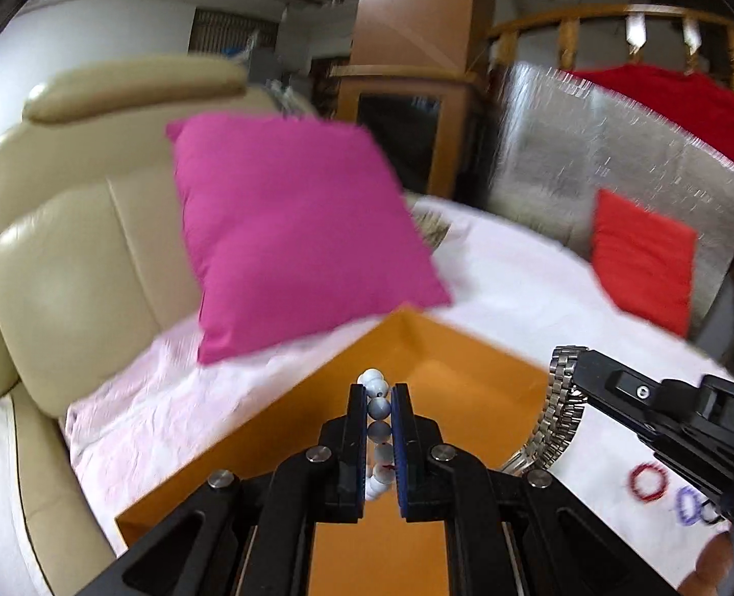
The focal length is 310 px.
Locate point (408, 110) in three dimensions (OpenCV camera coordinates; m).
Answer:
(0.119, -0.552, 0.801)

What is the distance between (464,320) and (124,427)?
19.39 inches

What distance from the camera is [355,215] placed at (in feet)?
1.355

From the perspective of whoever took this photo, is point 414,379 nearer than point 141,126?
Yes

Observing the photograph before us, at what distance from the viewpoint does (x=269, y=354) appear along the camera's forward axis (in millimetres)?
363

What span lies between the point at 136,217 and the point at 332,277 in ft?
0.955

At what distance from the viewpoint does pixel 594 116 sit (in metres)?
0.661

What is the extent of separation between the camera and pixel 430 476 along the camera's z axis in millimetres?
72

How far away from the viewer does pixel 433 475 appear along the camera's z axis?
0.073m

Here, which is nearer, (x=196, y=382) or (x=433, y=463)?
(x=433, y=463)

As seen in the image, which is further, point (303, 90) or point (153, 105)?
point (303, 90)

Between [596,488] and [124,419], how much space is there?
0.521 metres

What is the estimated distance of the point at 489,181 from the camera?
97.2cm

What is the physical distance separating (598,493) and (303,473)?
0.326 metres

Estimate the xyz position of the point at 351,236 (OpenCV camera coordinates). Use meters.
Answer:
(-0.020, -0.080, 0.402)

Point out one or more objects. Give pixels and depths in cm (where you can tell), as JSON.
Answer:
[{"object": "magenta cushion", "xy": [293, 238], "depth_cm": 35.4}, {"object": "cream leather sofa", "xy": [83, 269]}, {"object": "purple bead bracelet", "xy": [691, 506]}, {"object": "white-and-grey bead bracelet", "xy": [377, 406]}, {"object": "red cushion", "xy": [645, 264]}, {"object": "silver foil panel", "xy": [619, 156], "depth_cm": 67.2}]

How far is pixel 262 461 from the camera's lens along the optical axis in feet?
0.785

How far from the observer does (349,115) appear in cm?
88.5
